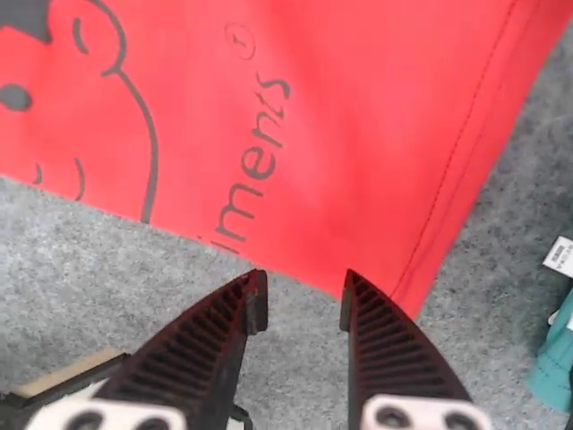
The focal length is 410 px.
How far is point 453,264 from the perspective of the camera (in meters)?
0.171

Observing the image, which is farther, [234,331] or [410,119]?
[410,119]

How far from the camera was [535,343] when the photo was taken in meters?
0.186

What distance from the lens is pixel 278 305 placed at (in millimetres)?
177

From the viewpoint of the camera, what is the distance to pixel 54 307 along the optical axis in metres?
0.175

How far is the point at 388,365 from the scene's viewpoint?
0.089 m

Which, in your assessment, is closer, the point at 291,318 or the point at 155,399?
the point at 155,399

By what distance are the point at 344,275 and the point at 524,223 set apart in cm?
7.5

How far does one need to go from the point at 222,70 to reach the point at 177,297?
9.5 cm

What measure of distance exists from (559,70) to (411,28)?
0.055m

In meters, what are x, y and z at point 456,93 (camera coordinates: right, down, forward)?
(0.061, -0.041, 0.144)

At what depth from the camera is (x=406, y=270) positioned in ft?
0.555

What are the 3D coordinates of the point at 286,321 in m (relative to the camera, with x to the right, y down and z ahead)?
(0.002, 0.049, 0.180)

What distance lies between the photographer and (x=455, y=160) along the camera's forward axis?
0.152 meters

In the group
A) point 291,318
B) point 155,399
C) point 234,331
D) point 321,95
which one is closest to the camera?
point 155,399

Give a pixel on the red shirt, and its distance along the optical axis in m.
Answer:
(313,107), 0.145 m

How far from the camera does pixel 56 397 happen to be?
0.188 meters
